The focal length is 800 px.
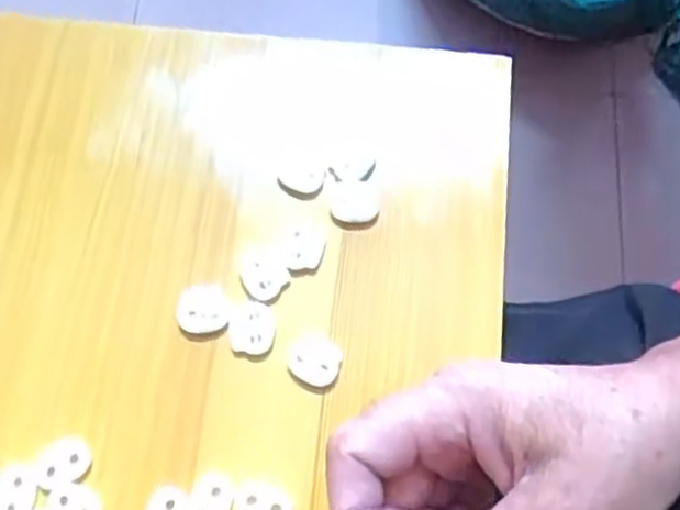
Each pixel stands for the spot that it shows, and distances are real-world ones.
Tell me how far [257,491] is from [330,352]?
0.212ft

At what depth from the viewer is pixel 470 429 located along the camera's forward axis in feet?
0.858

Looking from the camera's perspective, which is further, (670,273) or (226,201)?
(670,273)

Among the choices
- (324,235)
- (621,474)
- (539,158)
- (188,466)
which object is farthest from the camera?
(539,158)

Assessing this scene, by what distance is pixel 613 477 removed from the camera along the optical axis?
0.250 meters

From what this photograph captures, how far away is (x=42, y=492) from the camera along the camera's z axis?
0.325 m

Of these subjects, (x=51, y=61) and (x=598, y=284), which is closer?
(x=51, y=61)

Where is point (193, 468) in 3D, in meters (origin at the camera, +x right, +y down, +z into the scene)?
(-0.060, 0.088, 0.328)

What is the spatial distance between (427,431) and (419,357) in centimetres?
8.6

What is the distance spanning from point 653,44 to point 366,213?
81.9 centimetres

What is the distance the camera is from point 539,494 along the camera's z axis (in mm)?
251

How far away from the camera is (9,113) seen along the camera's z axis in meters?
0.374

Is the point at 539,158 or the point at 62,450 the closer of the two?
the point at 62,450

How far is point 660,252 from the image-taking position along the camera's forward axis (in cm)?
101.0

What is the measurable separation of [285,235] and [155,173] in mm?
68

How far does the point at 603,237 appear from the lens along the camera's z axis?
3.303 feet

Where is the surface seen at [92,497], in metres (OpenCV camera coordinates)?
(-0.101, 0.099, 0.325)

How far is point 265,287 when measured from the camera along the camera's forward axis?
35.4cm

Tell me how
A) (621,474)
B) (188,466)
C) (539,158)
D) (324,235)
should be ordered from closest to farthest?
(621,474) → (188,466) → (324,235) → (539,158)

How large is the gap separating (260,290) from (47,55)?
0.156m

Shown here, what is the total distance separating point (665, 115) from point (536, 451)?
2.571 feet

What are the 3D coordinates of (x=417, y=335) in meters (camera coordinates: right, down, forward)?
(0.034, 0.036, 0.351)

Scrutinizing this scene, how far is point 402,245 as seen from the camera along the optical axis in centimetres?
36.6
